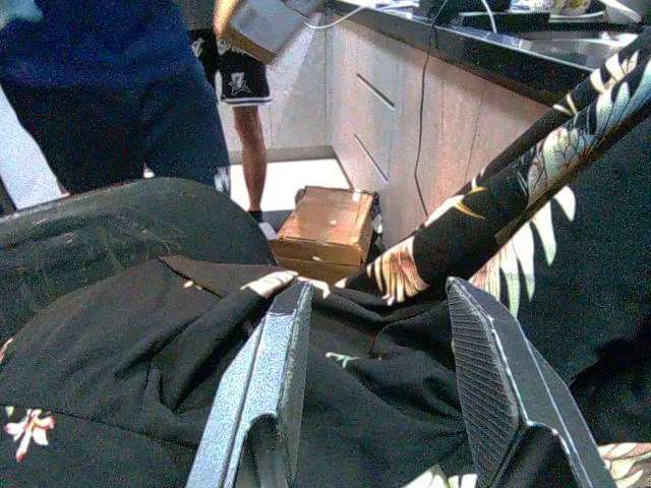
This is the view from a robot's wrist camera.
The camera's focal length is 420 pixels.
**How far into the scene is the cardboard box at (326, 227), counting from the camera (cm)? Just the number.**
117.3

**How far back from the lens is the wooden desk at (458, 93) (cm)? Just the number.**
81.4

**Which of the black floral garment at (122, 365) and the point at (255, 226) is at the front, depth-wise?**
black floral garment at (122, 365)

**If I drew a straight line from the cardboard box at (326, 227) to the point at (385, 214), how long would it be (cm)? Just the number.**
19.0

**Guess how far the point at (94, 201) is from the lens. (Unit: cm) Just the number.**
39.1

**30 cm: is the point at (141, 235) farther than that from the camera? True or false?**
true

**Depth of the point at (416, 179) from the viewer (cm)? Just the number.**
101.8

